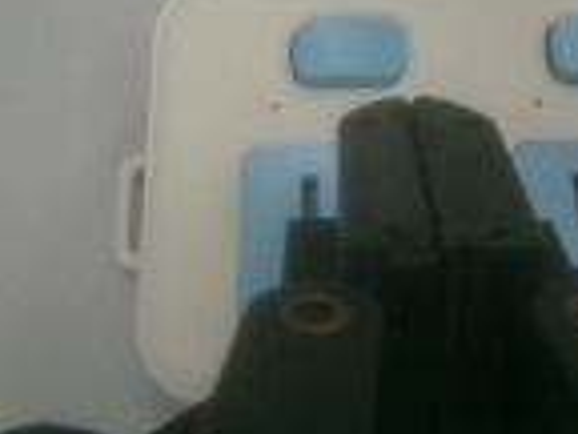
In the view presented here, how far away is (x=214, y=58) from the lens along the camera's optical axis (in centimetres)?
14.4

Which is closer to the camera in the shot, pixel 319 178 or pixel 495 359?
pixel 495 359

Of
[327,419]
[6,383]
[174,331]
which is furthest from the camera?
[6,383]

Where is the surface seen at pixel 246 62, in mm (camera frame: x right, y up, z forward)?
(-7, 26, 144)

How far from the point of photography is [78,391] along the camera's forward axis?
0.160 m

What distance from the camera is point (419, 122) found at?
0.106 m

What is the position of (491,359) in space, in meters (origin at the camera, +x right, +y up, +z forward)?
(0.019, -0.013, 0.081)

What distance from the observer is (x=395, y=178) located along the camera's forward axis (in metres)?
0.091

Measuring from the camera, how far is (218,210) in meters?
0.137

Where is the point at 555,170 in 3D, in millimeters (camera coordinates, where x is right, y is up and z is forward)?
(42, 7, 136)

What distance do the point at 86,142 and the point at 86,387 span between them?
0.046m

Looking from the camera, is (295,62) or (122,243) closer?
(295,62)

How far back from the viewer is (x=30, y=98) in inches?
6.85

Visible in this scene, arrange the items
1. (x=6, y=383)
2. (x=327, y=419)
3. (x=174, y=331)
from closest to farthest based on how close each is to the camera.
1. (x=327, y=419)
2. (x=174, y=331)
3. (x=6, y=383)

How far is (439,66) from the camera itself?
0.142 m

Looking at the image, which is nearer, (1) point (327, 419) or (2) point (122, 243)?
(1) point (327, 419)

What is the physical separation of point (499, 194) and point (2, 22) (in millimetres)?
128

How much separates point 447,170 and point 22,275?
101 mm

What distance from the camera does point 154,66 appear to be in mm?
146

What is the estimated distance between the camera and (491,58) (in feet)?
0.465

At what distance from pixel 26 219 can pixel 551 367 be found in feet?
0.400

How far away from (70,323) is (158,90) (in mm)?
47
